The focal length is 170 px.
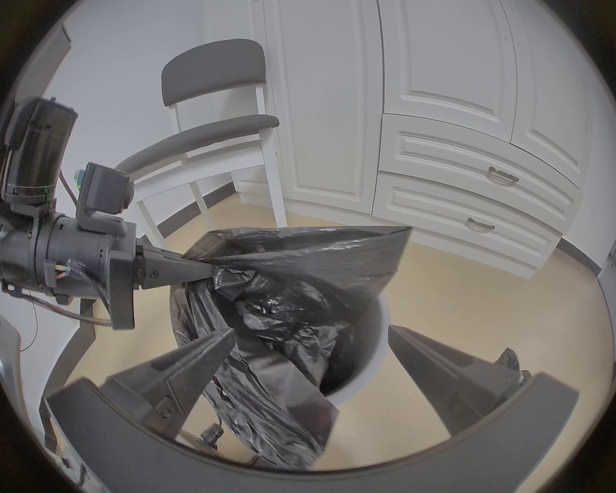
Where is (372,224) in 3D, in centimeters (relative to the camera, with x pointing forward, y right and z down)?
(65.8, 26.4, -9.0)

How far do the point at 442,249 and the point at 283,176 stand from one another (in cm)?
74.1

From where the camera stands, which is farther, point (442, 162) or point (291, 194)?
point (291, 194)

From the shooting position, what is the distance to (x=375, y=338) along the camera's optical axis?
0.531 feet

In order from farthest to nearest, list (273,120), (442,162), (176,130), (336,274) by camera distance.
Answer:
1. (176,130)
2. (442,162)
3. (273,120)
4. (336,274)

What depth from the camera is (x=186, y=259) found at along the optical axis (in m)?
0.131

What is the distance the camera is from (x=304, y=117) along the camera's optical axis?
0.507 m

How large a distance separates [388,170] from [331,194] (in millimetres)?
248

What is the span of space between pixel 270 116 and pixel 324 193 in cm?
43.9

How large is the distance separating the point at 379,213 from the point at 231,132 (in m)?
0.552

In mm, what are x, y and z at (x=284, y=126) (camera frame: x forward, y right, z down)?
(561, -93, -468)

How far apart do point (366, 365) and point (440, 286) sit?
482 mm

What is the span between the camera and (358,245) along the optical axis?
110 millimetres

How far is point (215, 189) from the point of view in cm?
101.1

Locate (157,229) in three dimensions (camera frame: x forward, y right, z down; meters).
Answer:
(0.329, -0.383, -0.043)

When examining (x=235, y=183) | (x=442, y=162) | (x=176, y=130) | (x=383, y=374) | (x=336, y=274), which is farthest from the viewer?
(x=235, y=183)

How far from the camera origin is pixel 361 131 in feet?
1.486

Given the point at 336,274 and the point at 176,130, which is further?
the point at 176,130

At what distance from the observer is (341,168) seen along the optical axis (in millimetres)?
569

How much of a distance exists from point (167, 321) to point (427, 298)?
2.692ft

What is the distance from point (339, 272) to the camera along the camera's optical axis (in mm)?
127

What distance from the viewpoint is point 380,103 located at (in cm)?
37.3

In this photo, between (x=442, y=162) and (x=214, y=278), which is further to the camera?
(x=442, y=162)
